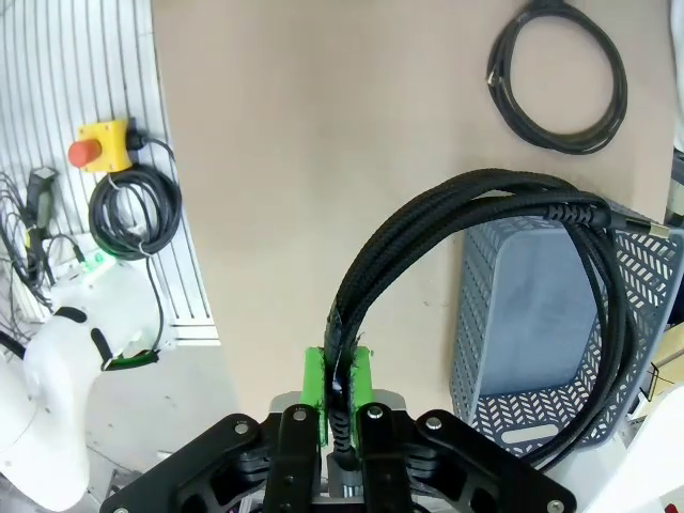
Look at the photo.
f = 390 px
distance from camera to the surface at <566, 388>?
0.486 m
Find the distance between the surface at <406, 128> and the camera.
0.358 m
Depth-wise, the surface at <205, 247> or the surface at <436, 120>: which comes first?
the surface at <436, 120>
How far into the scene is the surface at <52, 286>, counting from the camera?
0.551 m
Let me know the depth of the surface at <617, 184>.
0.366 m
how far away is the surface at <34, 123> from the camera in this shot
0.487 m
